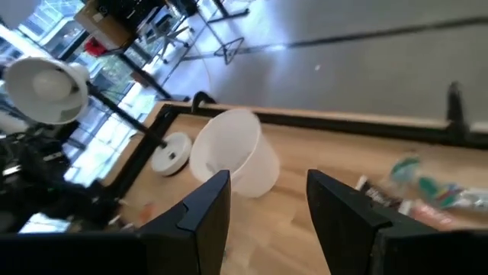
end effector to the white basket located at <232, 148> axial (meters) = 0.373
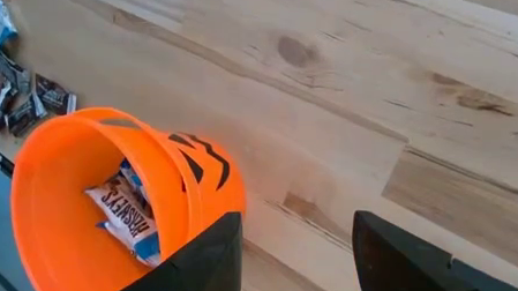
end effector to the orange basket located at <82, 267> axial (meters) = 0.146
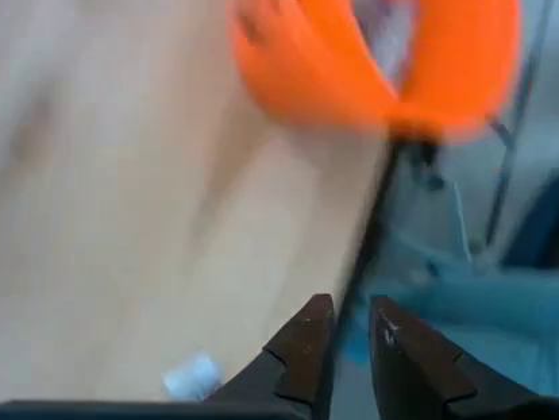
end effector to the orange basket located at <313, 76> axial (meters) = 0.133
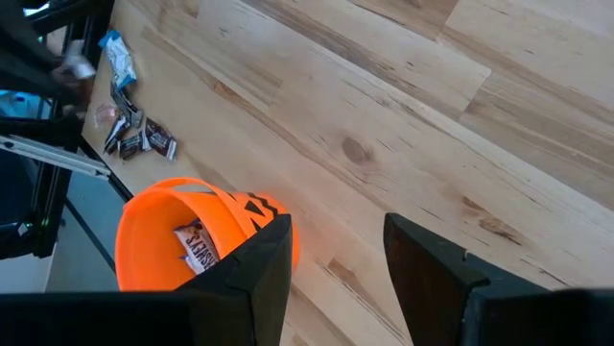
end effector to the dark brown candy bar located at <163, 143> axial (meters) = 0.302
